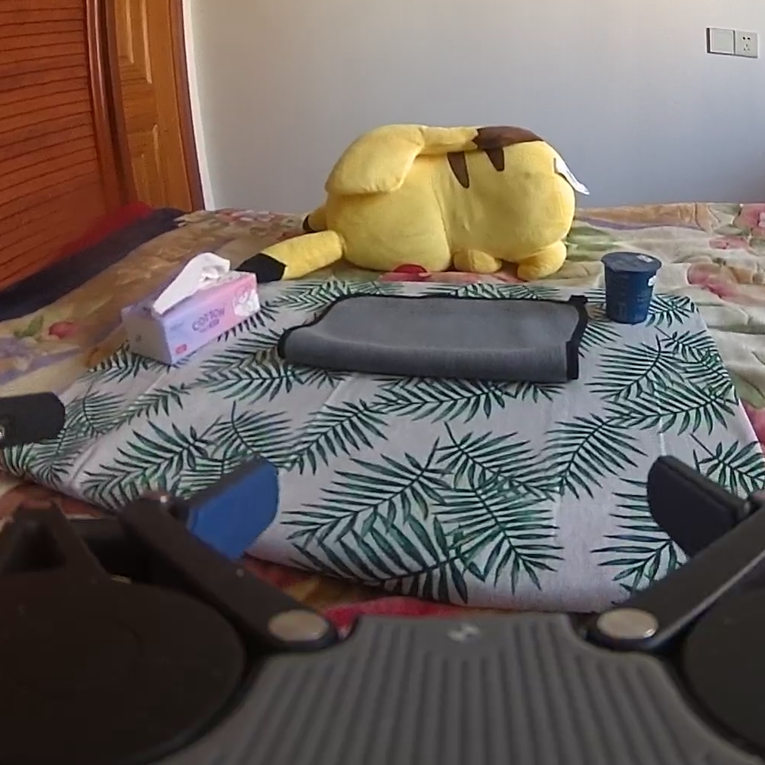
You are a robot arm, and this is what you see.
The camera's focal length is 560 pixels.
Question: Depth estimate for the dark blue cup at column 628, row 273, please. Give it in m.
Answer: 0.599 m

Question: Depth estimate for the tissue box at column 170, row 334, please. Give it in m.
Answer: 0.555 m

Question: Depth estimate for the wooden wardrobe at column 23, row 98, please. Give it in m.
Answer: 0.713 m

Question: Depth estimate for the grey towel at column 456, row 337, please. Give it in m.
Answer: 0.576 m

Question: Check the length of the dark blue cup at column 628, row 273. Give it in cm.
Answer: 8.3 cm

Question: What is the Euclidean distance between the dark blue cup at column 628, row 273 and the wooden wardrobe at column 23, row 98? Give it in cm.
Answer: 105.5 cm

